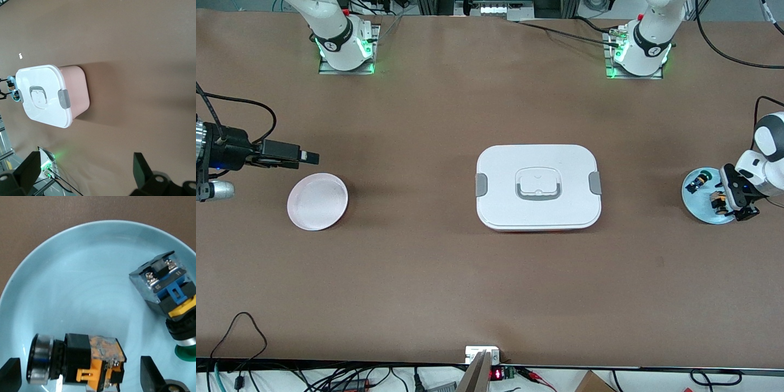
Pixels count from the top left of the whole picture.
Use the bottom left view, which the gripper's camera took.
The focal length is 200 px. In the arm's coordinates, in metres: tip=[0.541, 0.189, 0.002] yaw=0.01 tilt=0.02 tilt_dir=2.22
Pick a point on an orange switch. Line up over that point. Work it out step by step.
Orange switch: at (76, 363)
Spot straight below the gripper: (81, 361)
Error right in the image ≈ 0.000 m
Error up in the image ≈ 0.013 m
Image right, in the arm's axes = (cos(yaw), sin(yaw)) = (cos(0.01), sin(0.01)) = (1.000, 0.010)
Image up, in the arm's axes = (-sin(yaw), cos(yaw)) = (-0.010, 1.000)
Move = error right × image right + error up × image up = 0.000 × (1.000, 0.010) + 0.013 × (-0.010, 1.000) = (0.000, 0.013) m
Target = tip + move = (0.541, 0.189) + (0.000, 0.013) = (0.541, 0.202) m
Length of the move = √(0.000² + 0.013²) = 0.013 m
Lined up before moving (within 0.02 m)? 0.013 < 0.02, so yes
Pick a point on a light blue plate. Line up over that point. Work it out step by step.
Light blue plate: at (81, 277)
Spot straight below the gripper: (81, 361)
Error right in the image ≈ 0.002 m
Error up in the image ≈ 0.068 m
Image right, in the arm's axes = (cos(yaw), sin(yaw)) = (cos(0.01), sin(0.01)) = (1.000, 0.010)
Image up, in the arm's axes = (-sin(yaw), cos(yaw)) = (-0.010, 1.000)
Move = error right × image right + error up × image up = 0.002 × (1.000, 0.010) + 0.068 × (-0.010, 1.000) = (0.001, 0.068) m
Target = tip + move = (0.541, 0.189) + (0.001, 0.068) = (0.542, 0.257) m
Length of the move = √(0.001² + 0.068²) = 0.068 m
Lined up before moving (within 0.02 m)? 0.068 ≥ 0.02, so no
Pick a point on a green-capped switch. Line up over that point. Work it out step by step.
Green-capped switch: at (176, 303)
Spot straight below the gripper: (81, 361)
Error right in the image ≈ 0.068 m
Error up in the image ≈ 0.050 m
Image right, in the arm's axes = (cos(yaw), sin(yaw)) = (cos(0.01), sin(0.01)) = (1.000, 0.010)
Image up, in the arm's axes = (-sin(yaw), cos(yaw)) = (-0.010, 1.000)
Move = error right × image right + error up × image up = 0.068 × (1.000, 0.010) + 0.050 × (-0.010, 1.000) = (0.068, 0.051) m
Target = tip + move = (0.541, 0.189) + (0.068, 0.051) = (0.609, 0.240) m
Length of the move = √(0.068² + 0.051²) = 0.085 m
Lined up before moving (within 0.02 m)? 0.085 ≥ 0.02, so no
